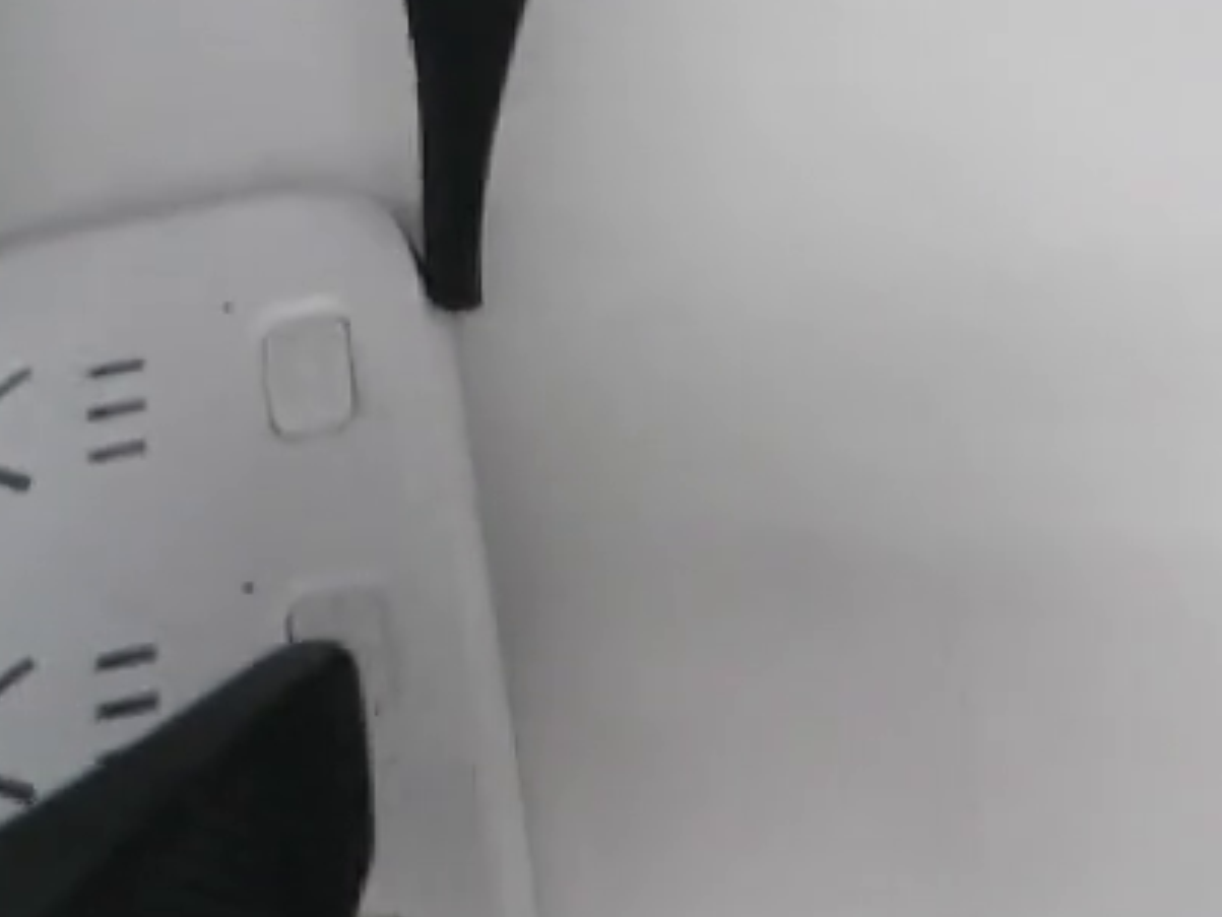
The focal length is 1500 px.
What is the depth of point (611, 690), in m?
0.210
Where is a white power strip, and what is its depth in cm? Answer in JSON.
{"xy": [190, 458], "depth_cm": 20.1}
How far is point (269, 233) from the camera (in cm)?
21.5
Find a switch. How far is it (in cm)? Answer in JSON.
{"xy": [306, 351], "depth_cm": 20.7}
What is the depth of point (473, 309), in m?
0.222
